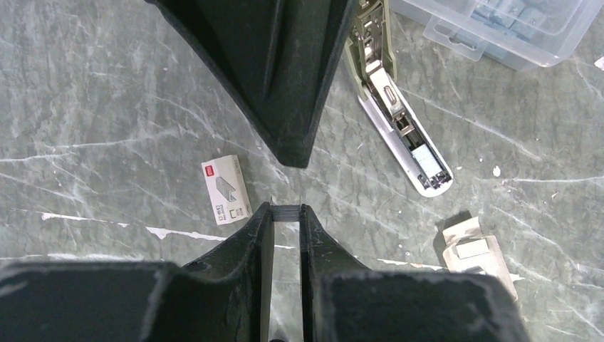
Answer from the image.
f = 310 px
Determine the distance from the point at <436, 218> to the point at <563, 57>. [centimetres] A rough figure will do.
Approximately 14 centimetres.

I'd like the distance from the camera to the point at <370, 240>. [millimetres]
It's 261 millimetres away.

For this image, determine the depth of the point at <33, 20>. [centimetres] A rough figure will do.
Somewhere near 29 centimetres.

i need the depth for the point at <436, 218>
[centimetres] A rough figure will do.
Depth: 25 centimetres.

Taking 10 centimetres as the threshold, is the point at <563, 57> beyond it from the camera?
Yep

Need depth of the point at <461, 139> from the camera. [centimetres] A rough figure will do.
It's 25 centimetres away.

